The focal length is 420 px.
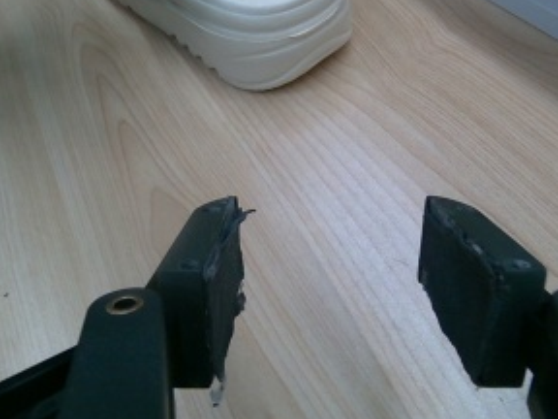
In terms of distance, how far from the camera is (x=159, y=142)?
0.240 meters

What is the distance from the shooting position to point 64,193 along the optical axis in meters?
0.235

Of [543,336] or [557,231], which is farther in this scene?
[557,231]

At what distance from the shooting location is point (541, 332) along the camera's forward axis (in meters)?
0.070

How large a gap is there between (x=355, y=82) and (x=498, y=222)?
109mm

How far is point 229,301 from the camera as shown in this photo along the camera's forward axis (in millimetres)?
89

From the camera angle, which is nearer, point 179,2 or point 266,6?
point 266,6

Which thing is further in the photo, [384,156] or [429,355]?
[384,156]

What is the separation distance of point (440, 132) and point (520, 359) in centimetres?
15.3

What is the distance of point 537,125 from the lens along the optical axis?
19.9cm

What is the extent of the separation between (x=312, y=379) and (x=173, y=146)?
0.473 feet

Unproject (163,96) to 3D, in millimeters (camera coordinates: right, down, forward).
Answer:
(-70, -69, 259)

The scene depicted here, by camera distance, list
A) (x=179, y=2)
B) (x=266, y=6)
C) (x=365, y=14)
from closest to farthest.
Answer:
1. (x=266, y=6)
2. (x=179, y=2)
3. (x=365, y=14)

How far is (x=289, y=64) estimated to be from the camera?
0.229 meters

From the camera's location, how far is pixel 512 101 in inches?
8.22

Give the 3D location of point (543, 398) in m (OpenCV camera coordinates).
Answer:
(0.043, 0.031, 0.067)

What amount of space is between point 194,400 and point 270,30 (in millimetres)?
173

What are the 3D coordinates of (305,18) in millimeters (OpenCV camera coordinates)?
(13, -95, 209)

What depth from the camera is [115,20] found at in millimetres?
308

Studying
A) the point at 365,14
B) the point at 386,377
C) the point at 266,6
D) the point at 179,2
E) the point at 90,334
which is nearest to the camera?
the point at 90,334

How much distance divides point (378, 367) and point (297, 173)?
0.323 feet

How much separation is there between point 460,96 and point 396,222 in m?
0.083

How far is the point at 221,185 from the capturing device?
0.713 feet
